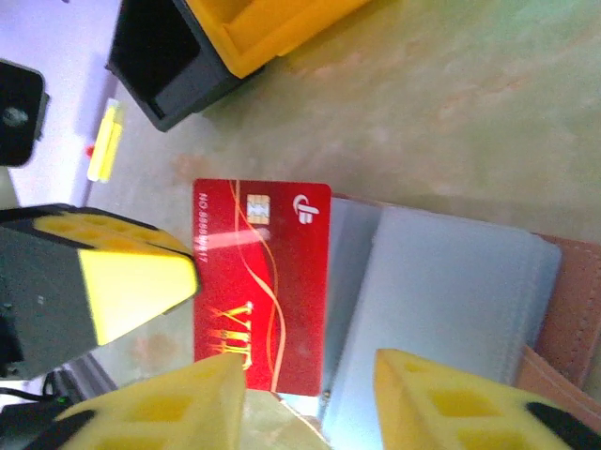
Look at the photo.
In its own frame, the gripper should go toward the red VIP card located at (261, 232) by 0.7 inches left and 0.5 inches up.
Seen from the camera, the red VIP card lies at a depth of 5.5 inches.
